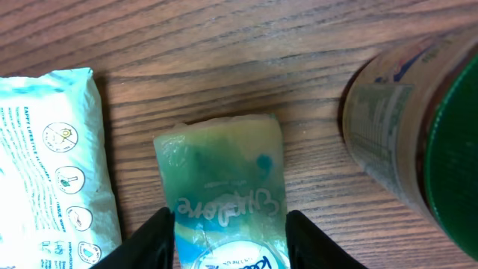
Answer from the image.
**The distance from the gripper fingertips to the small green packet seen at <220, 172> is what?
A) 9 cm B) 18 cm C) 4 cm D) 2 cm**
D)

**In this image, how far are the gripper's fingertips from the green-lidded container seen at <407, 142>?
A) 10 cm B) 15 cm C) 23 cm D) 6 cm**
D)

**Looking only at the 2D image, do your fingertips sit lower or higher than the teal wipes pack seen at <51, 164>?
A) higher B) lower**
B)

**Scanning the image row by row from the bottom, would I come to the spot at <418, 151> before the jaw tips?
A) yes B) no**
B)

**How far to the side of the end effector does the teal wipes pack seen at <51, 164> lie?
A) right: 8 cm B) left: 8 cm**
B)

